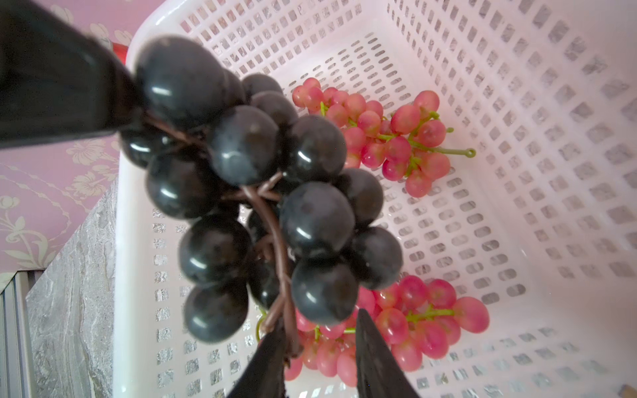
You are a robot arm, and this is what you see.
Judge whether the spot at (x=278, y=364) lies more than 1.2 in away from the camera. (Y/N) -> Y
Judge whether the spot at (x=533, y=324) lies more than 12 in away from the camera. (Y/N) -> N
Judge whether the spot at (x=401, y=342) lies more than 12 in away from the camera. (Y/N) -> N
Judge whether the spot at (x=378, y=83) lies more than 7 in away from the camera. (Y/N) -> Y
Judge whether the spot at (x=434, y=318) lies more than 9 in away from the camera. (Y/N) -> N
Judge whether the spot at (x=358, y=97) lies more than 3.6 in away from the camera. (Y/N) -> Y
